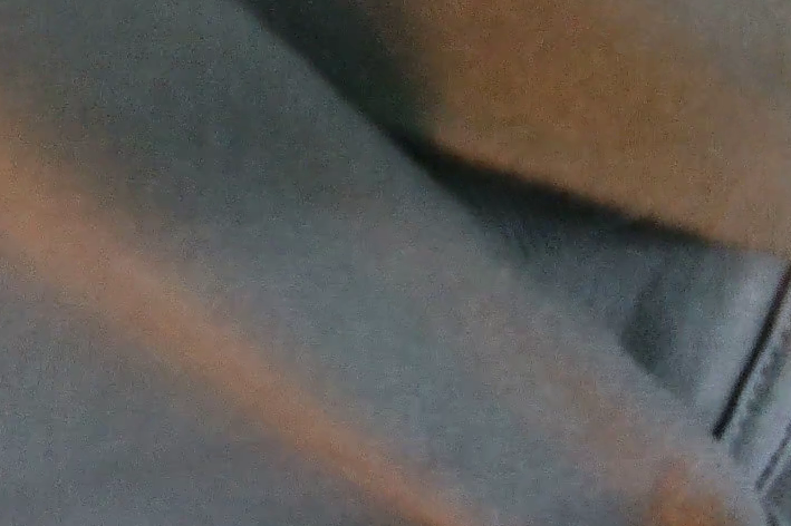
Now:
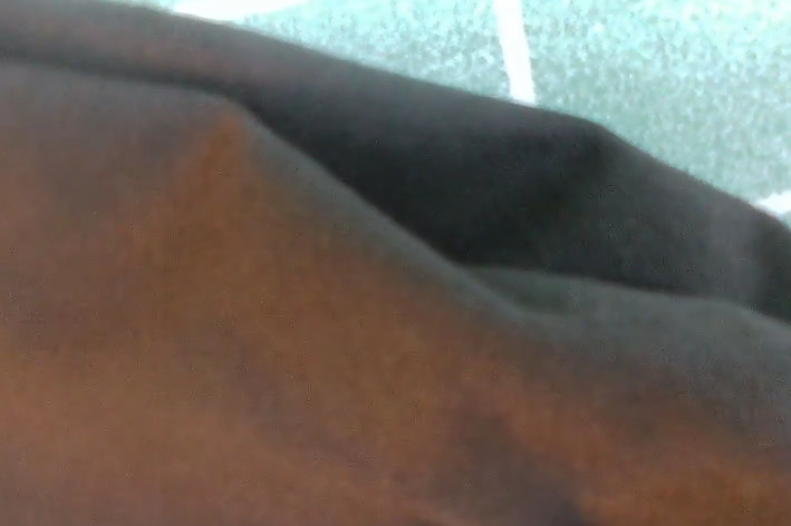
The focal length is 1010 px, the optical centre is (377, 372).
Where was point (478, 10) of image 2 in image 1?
out of view
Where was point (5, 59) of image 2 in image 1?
out of view
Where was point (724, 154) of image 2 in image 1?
out of view
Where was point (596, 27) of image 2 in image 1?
out of view
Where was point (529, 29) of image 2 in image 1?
out of view
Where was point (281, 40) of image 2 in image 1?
out of view
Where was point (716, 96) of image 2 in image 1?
out of view
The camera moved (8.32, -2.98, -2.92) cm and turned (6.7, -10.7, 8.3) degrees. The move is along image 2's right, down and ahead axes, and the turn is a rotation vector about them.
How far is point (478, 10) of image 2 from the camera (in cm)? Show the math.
Same point in image 1: out of view, so can't triangulate
Depth by eye ≈ 11.4 cm
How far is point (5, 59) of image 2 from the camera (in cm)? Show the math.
Same point in image 1: out of view, so can't triangulate
Depth by eye ≈ 11.0 cm
